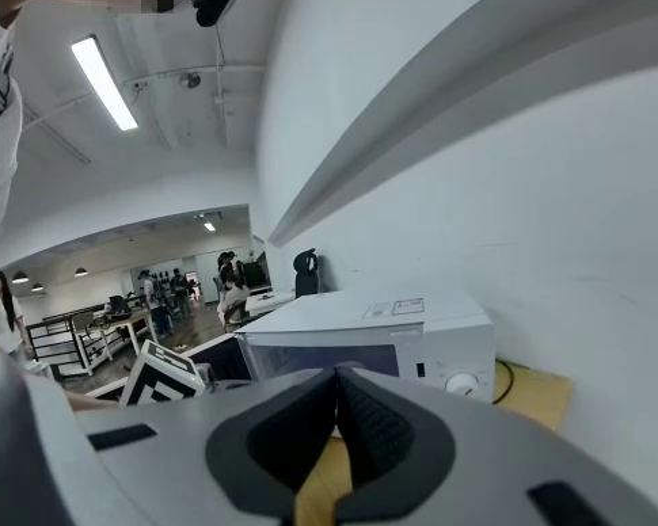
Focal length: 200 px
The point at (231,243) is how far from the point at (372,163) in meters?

4.53 m

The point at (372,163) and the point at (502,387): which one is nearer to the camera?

The point at (502,387)

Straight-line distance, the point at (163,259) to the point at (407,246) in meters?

5.25 m

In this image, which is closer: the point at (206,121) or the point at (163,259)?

The point at (206,121)

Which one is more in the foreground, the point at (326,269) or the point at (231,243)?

The point at (326,269)

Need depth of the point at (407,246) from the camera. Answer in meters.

0.70 m

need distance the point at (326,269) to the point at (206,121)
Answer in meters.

2.90 m

